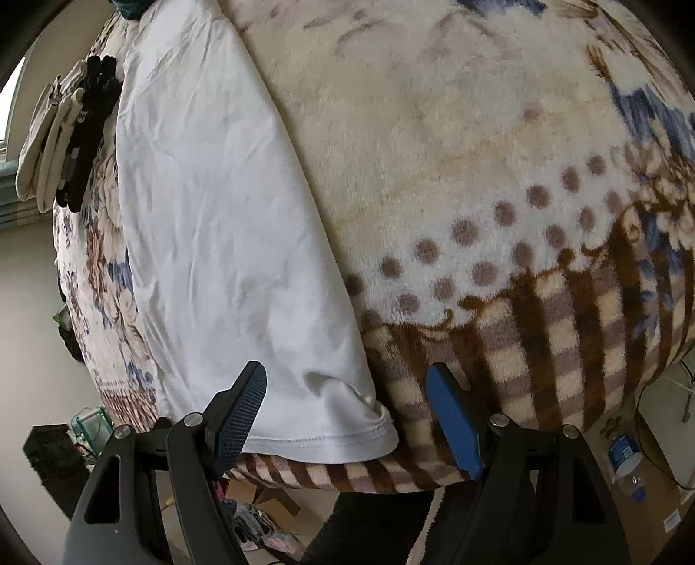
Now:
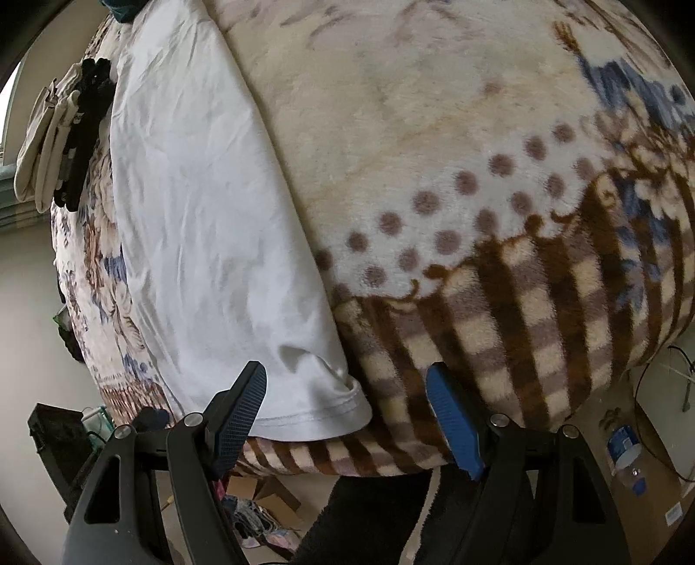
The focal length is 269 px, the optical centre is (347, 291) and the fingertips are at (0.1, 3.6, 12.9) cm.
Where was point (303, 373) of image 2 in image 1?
[330, 399]
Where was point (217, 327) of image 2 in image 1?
[234, 346]
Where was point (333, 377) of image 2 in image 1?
[362, 403]
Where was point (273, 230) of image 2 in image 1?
[300, 251]
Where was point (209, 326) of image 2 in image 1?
[224, 344]
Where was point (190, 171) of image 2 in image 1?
[205, 180]
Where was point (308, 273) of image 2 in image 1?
[339, 299]
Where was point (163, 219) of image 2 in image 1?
[174, 229]
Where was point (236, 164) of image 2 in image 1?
[257, 176]
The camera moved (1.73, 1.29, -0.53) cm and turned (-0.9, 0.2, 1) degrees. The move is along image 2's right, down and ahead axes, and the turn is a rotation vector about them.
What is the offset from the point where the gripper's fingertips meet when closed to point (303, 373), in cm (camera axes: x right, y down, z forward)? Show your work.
Match in image 1: (330, 399)
Lens distortion: small
Corrected for the turn = (330, 399) rotated by (0.9, -0.2, -1) degrees = (331, 394)
Shift in x = 331 - 303 = 28 px
Pixels from centre = 331 - 347 = -16 px
Depth = (focal length * move right - pixels from centre * move ahead) / shift = (269 * 1.73 - (-16) * (-0.53)) / 28 = (465.37 - 8.48) / 28 = 456.89 / 28 = 16.3 cm
Right of the camera ≈ -2.8 cm
Down from the camera ≈ 5.2 cm
Offset = (right, down, depth) - fingertips = (-2.8, 5.2, 16.3) - (0.1, 3.6, 12.9) = (-2.9, 1.6, 3.4) cm
Between the fingers? no
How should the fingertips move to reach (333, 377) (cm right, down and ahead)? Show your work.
Match in image 1: (362, 403)
Lens distortion: small
Corrected for the turn = (362, 403) rotated by (0.9, -0.2, -1) degrees = (363, 398)
Shift in x = 363 - 333 = 30 px
Pixels from centre = 363 - 347 = 16 px
Depth = (focal length * move right - pixels from centre * move ahead) / shift = (269 * 1.73 - 16 * (-0.53)) / 30 = (465.37 - (-8.48)) / 30 = 473.85 / 30 = 15.8 cm
Right of the camera ≈ -0.8 cm
Down from the camera ≈ 5.3 cm
Offset = (right, down, depth) - fingertips = (-0.8, 5.3, 15.8) - (0.1, 3.6, 12.9) = (-0.9, 1.7, 2.9) cm
Between the fingers? no
